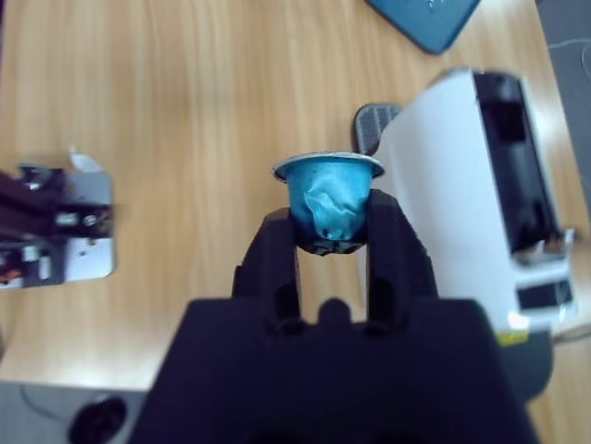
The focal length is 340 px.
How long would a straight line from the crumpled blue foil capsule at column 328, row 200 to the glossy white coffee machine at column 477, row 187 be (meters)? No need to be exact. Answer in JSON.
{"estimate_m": 0.18}
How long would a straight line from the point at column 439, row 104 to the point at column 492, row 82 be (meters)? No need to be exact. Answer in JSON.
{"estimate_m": 0.04}
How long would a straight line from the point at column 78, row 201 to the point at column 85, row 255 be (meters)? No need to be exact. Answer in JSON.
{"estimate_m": 0.06}
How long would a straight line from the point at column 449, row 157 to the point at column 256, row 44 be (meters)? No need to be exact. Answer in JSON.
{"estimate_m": 0.32}
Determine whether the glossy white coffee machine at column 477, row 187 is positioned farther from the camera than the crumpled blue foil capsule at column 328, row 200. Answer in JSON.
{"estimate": true}
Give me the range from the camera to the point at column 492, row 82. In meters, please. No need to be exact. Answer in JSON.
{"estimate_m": 0.25}
